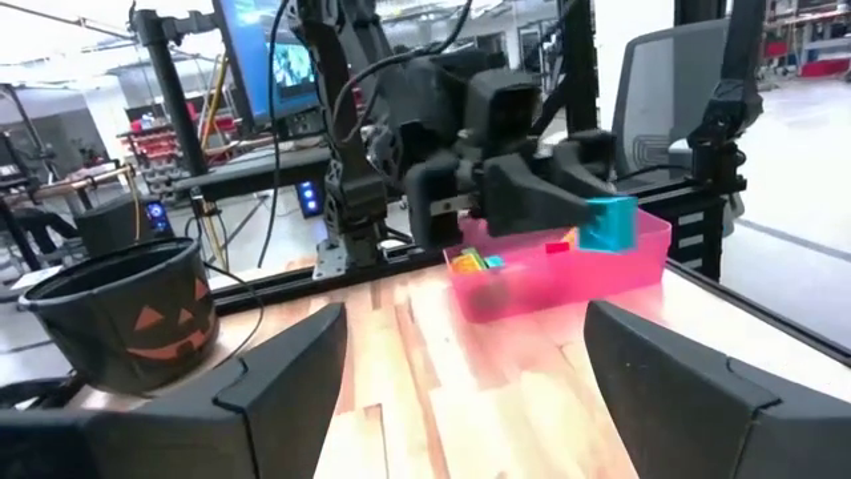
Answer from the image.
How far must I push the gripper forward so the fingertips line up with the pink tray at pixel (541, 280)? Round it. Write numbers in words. thirty-three centimetres
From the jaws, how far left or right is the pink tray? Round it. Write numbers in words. eleven centimetres right
